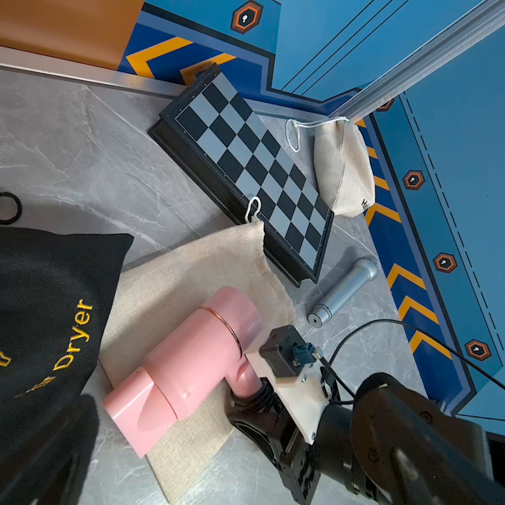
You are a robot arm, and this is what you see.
1. how far the chessboard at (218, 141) from gripper fingers
approx. 13.8in
2. how far is the beige cloth bag at (162, 290) off the gripper centerline, left or right?
3.3in to the left
3. Please estimate how far the beige cloth bag at (162, 290) lies ahead of the gripper tips along its pointing axis.
approx. 8.1in
